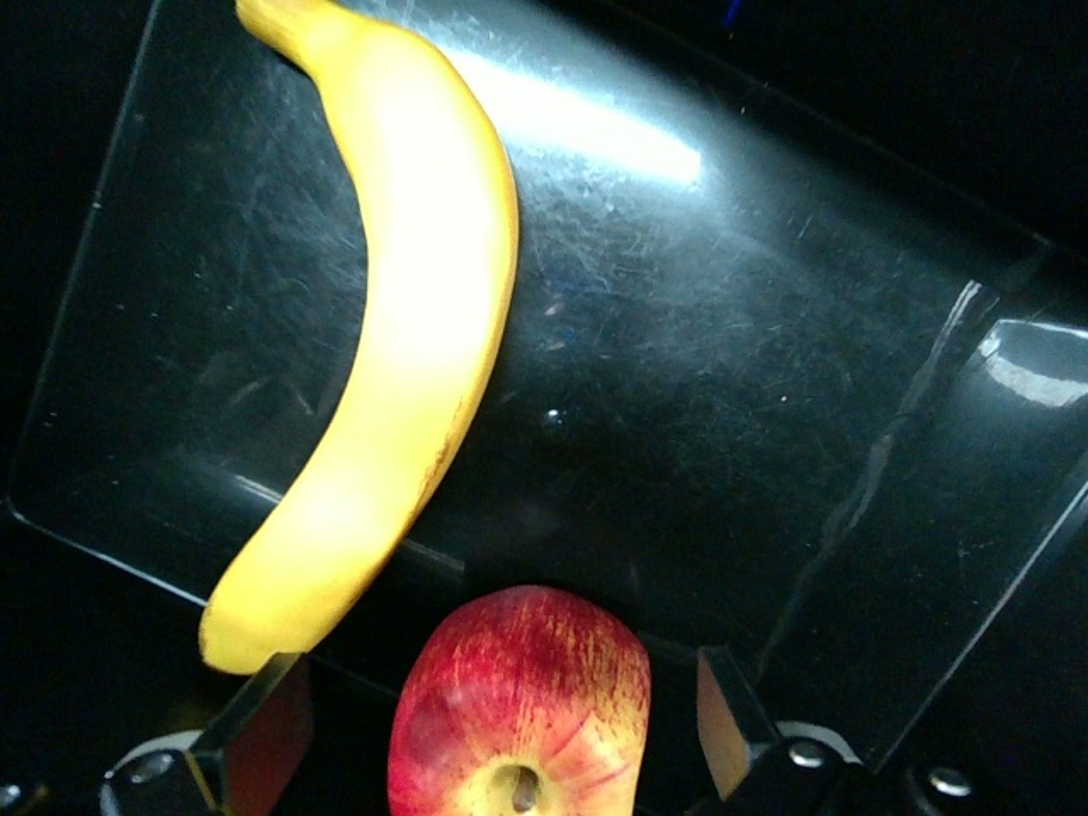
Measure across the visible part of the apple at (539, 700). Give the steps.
Physical span ≈ 6.1 cm
Opposite edges: (400, 700), (648, 700)
Apparent span = 648 - 400 = 248 px
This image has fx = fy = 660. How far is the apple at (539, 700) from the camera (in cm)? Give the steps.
Depth = focal length × physical span / apparent span = 660 × 6.1 / 248 = 16.2 cm
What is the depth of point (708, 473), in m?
0.198
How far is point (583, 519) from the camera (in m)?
0.204
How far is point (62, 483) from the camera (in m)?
0.212
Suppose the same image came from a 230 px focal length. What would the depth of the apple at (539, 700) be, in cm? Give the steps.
Depth = focal length × physical span / apparent span = 230 × 6.1 / 248 = 5.7 cm
